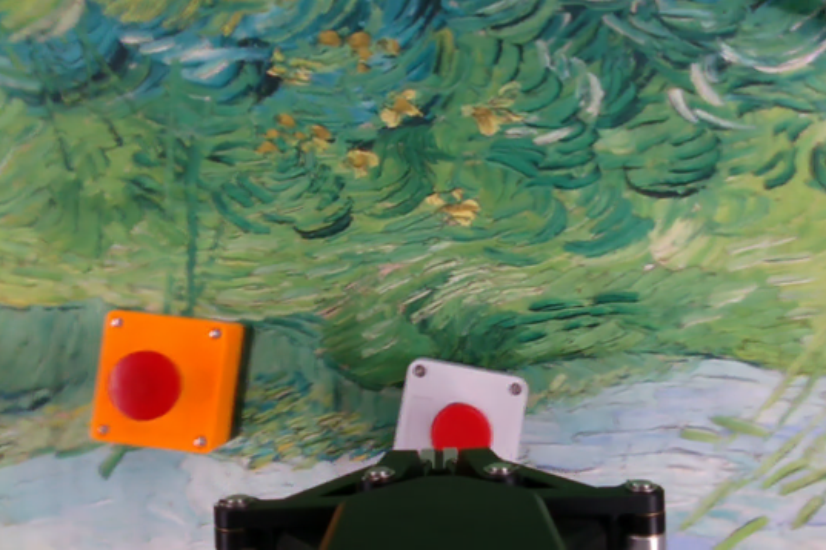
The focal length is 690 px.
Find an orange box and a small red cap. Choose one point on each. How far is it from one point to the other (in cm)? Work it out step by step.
Orange box: at (169, 357), depth ≈ 40.5 cm
Small red cap: at (460, 426), depth ≈ 37.4 cm
Offset in the image plane ≈ 17.2 cm
Depth offset = 40.5 − 37.4 = 3.1 cm
Total distance = √(offset in the image plane² + depth offset²) = √(17.2² + 3.1²) = 17.5 cm
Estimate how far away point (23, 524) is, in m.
0.456
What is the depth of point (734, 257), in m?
0.484
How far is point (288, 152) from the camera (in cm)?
48.6
